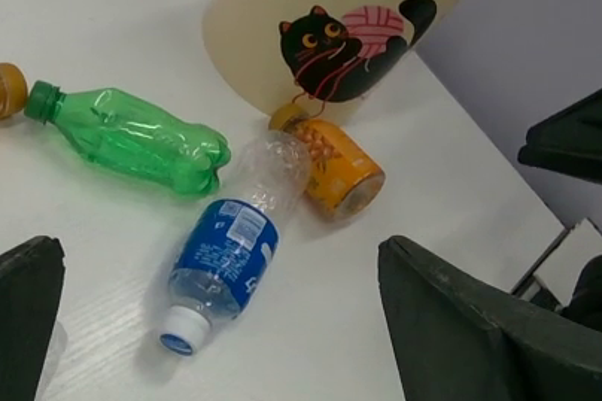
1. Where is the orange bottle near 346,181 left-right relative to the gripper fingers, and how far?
9.6 centimetres right.
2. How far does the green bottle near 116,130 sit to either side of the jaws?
8.9 centimetres left.
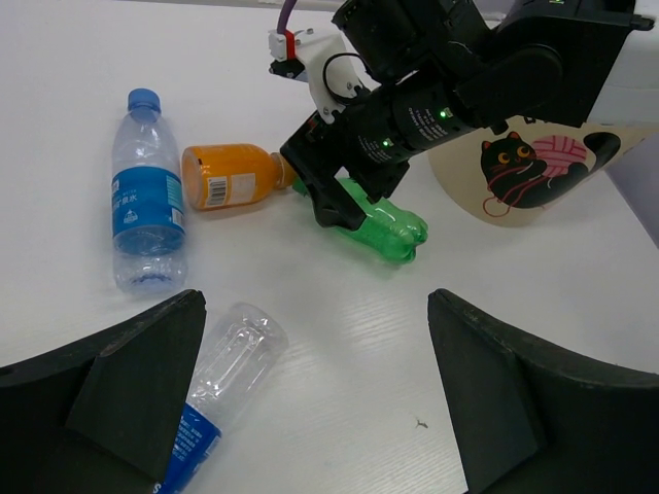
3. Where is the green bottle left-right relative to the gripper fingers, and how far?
7.2 centimetres right.
